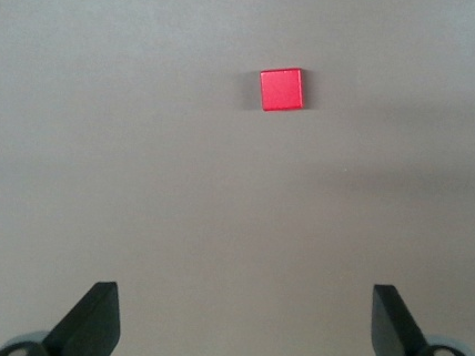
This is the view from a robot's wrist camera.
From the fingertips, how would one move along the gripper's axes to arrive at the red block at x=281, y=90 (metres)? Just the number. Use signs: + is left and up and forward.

-0.020, 0.102, 0.376

